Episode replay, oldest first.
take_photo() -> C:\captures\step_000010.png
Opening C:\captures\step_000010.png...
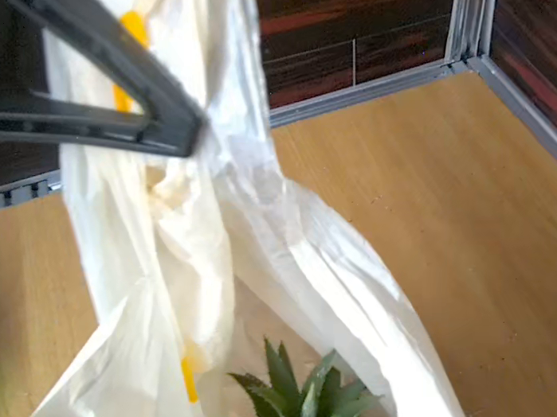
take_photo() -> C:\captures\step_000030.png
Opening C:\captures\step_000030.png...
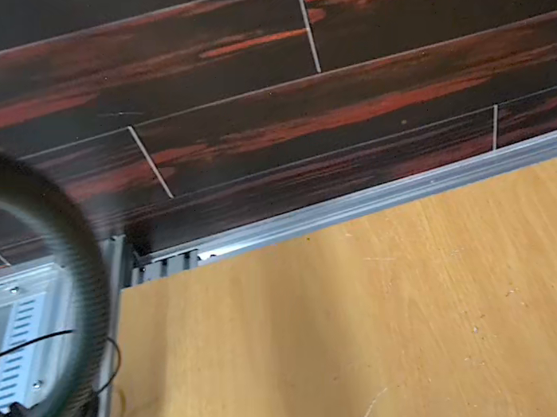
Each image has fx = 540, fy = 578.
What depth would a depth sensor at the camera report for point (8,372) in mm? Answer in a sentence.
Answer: I'd say 695 mm.
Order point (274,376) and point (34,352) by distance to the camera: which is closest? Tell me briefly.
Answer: Looks like point (274,376).
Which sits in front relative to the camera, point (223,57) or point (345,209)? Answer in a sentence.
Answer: Point (223,57) sits closer.
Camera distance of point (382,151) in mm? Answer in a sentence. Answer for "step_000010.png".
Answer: I'd estimate 710 mm.
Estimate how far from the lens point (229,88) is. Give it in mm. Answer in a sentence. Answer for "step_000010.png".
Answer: It's 164 mm away.
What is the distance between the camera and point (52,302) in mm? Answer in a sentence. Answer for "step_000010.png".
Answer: The depth is 631 mm.
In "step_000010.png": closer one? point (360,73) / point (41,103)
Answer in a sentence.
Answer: Point (41,103) is closest.
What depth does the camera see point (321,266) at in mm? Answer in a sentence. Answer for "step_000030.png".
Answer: That's 659 mm.
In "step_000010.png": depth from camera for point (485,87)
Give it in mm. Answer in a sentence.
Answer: I'd estimate 777 mm.
